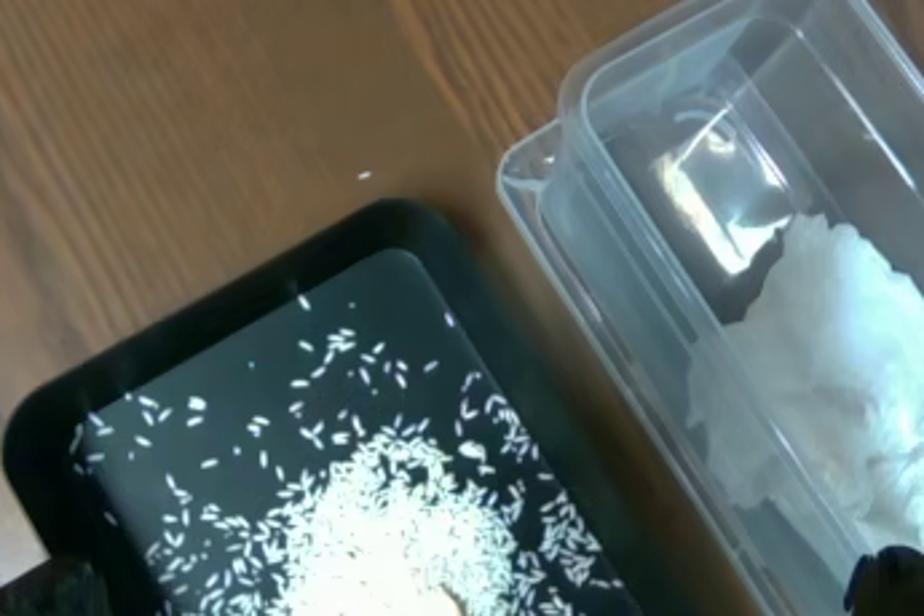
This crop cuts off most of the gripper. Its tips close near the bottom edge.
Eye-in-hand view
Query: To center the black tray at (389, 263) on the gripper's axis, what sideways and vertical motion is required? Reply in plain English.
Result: The sideways and vertical offset from the gripper's axis to the black tray at (389, 263) is 3.8 centimetres to the left and 8.8 centimetres down.
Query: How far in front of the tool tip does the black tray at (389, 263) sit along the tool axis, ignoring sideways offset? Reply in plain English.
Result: The approach depth from the fingertips to the black tray is about 28.4 centimetres.
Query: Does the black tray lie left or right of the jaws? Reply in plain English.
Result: To grasp the black tray, the jaws have to slide left.
